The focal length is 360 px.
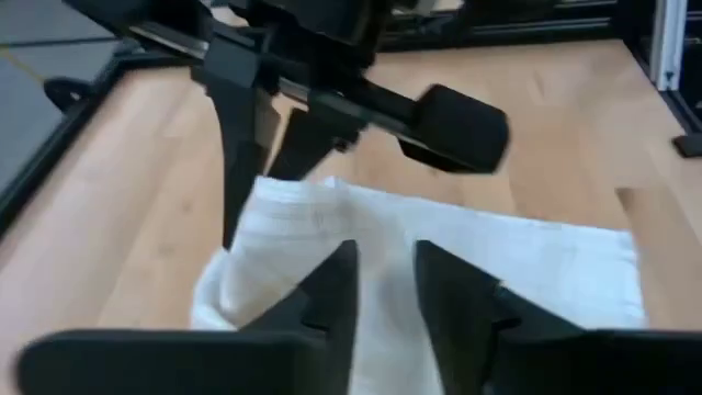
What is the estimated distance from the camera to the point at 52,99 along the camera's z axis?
526 mm

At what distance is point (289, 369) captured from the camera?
0.036 meters

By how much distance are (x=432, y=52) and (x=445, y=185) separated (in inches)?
9.68

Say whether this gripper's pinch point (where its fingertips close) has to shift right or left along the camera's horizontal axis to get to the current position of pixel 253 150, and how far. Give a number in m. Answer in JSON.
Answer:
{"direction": "left", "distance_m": 0.055}

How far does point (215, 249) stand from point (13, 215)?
0.841 feet

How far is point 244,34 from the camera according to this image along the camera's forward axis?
151mm

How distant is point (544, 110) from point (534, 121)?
2.4 centimetres

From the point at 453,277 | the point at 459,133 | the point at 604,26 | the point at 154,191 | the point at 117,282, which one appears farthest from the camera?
the point at 604,26

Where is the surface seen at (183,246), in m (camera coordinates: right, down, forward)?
(-0.169, 0.044, 0.352)

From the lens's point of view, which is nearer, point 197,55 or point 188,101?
point 197,55

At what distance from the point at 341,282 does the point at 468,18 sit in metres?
0.520

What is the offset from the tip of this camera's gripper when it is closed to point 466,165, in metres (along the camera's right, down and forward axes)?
(0.036, -0.034, 0.035)

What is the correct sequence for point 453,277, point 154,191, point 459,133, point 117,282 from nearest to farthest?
point 453,277 < point 459,133 < point 117,282 < point 154,191

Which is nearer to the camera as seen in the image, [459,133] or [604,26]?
[459,133]

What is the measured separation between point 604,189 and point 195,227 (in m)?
0.404

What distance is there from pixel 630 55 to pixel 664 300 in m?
0.342

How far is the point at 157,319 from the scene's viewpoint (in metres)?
0.308

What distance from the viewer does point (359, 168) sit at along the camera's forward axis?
0.387 m

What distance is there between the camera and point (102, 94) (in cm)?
52.6

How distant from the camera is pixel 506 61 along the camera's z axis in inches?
18.61

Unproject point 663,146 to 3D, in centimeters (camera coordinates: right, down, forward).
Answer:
(31.5, -5.6, 35.8)

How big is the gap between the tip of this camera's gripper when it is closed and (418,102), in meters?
0.074

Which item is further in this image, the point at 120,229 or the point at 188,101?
the point at 188,101

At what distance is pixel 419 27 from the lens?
0.508 meters

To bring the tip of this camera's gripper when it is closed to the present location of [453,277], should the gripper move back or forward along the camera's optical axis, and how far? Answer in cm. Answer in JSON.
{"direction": "back", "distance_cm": 3.1}

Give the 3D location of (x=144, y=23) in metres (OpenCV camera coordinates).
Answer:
(-0.083, -0.071, 0.139)

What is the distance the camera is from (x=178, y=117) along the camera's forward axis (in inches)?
18.99
